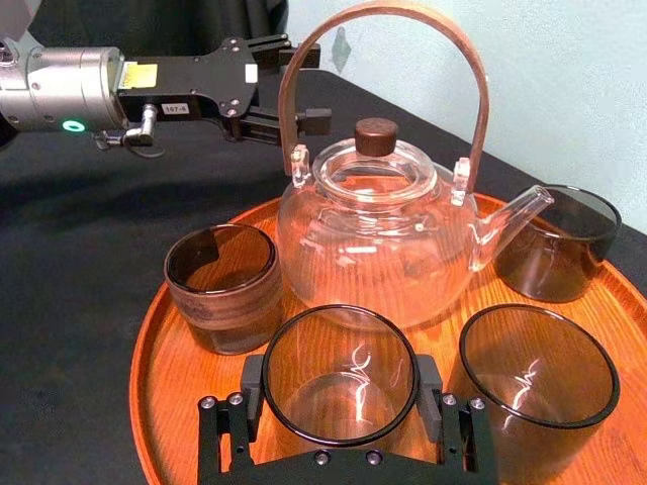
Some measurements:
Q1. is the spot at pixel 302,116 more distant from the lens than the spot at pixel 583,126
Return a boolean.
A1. false

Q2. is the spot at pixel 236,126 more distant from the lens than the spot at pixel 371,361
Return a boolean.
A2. true

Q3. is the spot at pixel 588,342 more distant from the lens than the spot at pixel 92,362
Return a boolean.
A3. false

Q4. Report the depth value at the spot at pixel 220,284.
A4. 0.294 m

